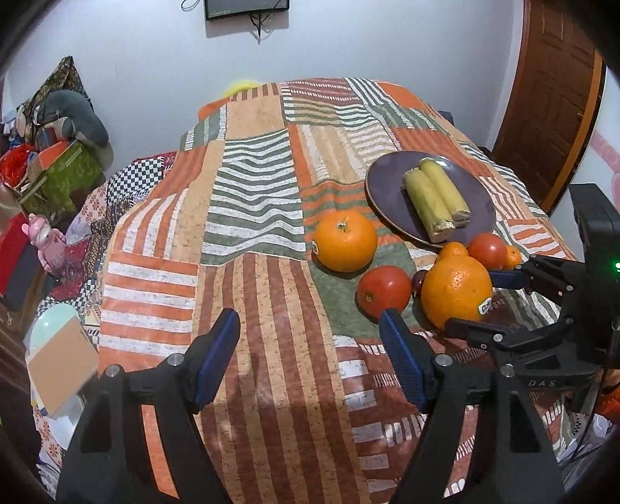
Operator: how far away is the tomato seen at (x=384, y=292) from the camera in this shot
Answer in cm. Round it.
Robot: 18cm
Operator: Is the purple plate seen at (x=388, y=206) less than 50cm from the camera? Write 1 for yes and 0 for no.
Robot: 1
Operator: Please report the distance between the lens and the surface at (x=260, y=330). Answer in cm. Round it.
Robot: 18cm
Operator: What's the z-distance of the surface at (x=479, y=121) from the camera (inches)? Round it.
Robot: 57in
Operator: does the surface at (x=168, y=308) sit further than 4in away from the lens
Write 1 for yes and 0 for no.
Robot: 1
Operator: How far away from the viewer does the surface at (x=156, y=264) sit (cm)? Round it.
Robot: 20cm
